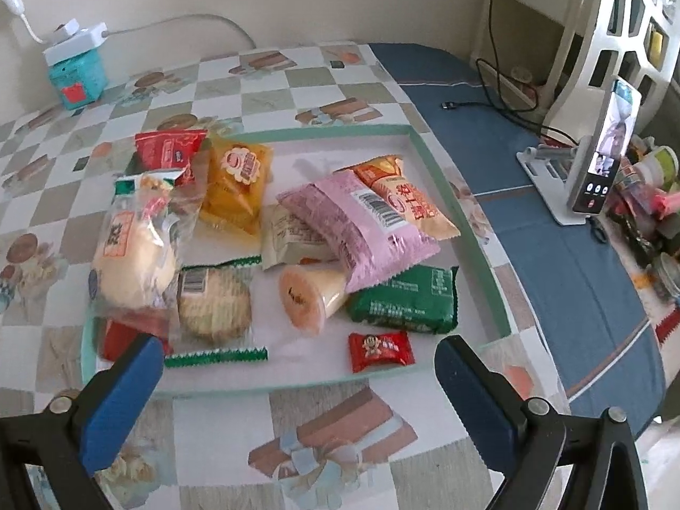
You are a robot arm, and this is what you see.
Reading the image from its top edge downward, does the orange pack seen at (238, 184) come before the green pack seen at (407, 301)?
(1) yes
(2) no
=> 1
Moving the green-rimmed tray seen at (461, 219) which way, left or right, would make it less off-centre in the picture?
(1) left
(2) right
=> 1
Is it false that the stand seen at (556, 194) sits left of the photo's centre?
(1) yes
(2) no
=> 1
If a horizontal line sweeps up the photo from its bottom edge, which would it touch first, the orange pack seen at (238, 184) or the round cake?
(1) the round cake
(2) the orange pack
=> 1
If this photo were rotated 90 degrees clockwise, would the green pack seen at (407, 301) end up above or below the round cake?
(1) below
(2) above
=> 1
